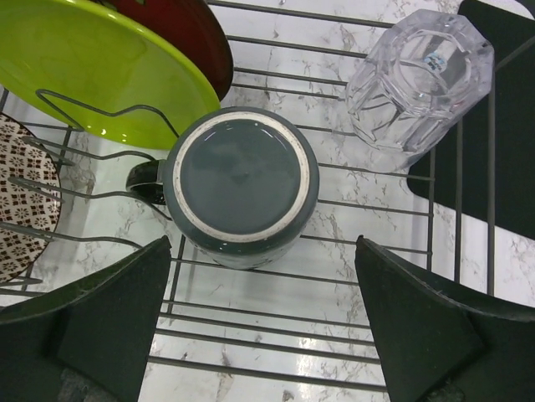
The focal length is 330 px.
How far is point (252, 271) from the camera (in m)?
0.267
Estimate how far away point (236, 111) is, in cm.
17.7
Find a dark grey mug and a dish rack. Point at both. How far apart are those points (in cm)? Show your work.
Dark grey mug: pixel (236, 183), depth ≈ 16.8 cm
Dish rack: pixel (343, 342), depth ≈ 25.8 cm
Gap in the image plane ≈ 14.3 cm
Depth gap = 25.8 - 16.8 = 9.0 cm
Straight-line distance = √(gap in the image plane² + depth gap²) = √(14.3² + 9.0²) = 16.9 cm
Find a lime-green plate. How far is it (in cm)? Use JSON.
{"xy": [77, 49], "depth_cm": 17.3}
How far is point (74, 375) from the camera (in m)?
0.076
